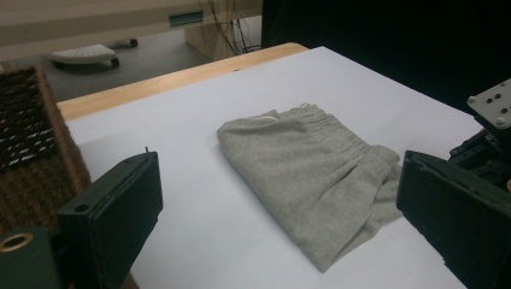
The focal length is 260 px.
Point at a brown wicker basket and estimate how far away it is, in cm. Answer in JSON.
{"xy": [43, 170], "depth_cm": 32.3}
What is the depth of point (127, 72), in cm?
177.1
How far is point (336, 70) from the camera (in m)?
0.60
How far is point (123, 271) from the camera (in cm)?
6.9
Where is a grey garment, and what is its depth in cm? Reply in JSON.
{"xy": [322, 177], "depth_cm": 32.1}
